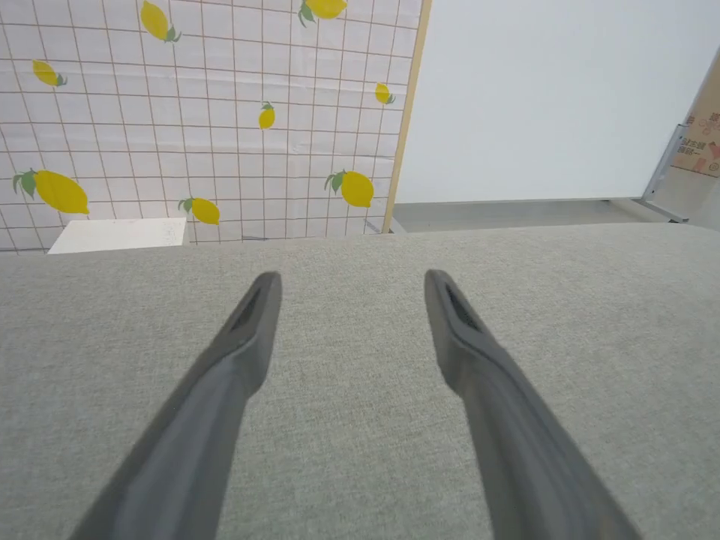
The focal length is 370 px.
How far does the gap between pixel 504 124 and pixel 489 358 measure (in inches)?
44.37

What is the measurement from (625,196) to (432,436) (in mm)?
1600

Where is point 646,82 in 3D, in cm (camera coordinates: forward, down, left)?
(113.3, -57.8, -88.5)

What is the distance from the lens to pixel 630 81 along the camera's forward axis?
111.3 centimetres

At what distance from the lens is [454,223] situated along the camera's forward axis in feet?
3.968

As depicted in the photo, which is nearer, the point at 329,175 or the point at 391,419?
the point at 391,419

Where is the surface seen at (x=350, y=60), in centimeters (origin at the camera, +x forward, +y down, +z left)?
(68.8, -40.3, 1.8)

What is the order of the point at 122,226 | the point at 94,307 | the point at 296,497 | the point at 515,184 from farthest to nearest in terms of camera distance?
the point at 515,184, the point at 122,226, the point at 94,307, the point at 296,497

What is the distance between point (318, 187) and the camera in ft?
2.677

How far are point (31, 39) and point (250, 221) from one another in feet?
1.563

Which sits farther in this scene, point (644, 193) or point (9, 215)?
point (644, 193)

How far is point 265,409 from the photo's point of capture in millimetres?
176

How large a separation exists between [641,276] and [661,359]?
126 mm

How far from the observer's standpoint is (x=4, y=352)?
0.594 feet

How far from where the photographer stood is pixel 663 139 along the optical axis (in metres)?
1.297

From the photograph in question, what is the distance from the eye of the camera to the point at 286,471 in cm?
15.4

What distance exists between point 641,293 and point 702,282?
9.2 cm

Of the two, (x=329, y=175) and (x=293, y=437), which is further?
(x=329, y=175)

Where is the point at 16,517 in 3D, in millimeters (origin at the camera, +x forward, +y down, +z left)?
(123, 92, 126)

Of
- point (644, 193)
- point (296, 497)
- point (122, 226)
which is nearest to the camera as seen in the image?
point (296, 497)

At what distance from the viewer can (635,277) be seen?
0.335 m

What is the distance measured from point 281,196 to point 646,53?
1157 mm

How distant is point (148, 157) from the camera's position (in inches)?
26.35
